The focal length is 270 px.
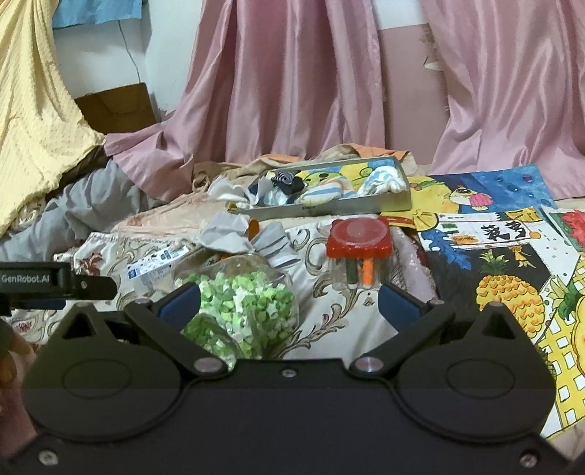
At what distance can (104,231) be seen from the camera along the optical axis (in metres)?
0.629

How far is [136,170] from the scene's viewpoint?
69.6cm

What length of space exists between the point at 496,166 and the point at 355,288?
1.917ft

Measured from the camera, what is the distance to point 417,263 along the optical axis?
1.086 ft

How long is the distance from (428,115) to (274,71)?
0.530 meters

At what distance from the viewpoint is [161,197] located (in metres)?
0.769

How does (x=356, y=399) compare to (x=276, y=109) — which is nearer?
(x=356, y=399)

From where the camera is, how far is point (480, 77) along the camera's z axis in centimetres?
53.1

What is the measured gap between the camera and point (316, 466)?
0.106 feet

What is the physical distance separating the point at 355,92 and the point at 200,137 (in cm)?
49.5

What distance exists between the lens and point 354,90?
2.436 feet

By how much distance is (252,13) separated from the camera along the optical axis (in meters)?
0.657

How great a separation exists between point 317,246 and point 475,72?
2.168 feet

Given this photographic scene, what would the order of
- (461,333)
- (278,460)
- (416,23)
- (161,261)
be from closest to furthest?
(278,460), (461,333), (161,261), (416,23)

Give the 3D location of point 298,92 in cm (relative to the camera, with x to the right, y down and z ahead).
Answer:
(0.8, -43.7, 77.1)

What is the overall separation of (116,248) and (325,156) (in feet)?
2.216

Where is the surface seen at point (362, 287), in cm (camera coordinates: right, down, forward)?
(8.1, 6.6, 32.5)

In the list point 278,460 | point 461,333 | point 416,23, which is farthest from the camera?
point 416,23

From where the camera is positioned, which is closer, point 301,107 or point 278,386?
point 278,386

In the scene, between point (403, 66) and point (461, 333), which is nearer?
point (461, 333)

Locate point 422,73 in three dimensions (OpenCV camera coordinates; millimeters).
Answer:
(405, -512, 701)

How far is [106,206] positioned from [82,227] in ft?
0.315

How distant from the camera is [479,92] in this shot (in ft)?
1.791
